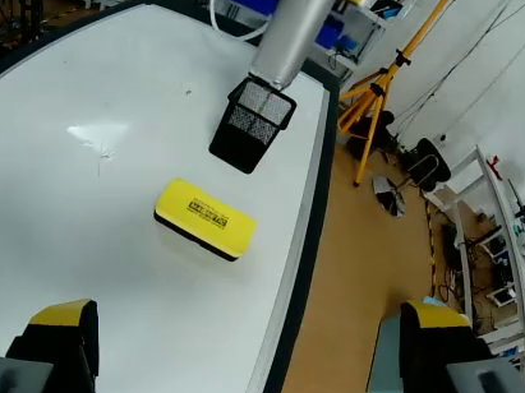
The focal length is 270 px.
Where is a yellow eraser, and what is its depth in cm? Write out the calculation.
Position in the image: (187, 209)
Edges: (162, 195), (248, 244)
Size in the image = √((248 − 162)² + (244 − 195)²) = 99 px
Actual size ≈ 10.8 cm
Distance from the camera = focal length × actual size / size in the image = 270 × 10.8 / 99 = 29.5 cm
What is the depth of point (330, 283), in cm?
128.0
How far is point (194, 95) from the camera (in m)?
0.436
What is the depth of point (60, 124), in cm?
30.1
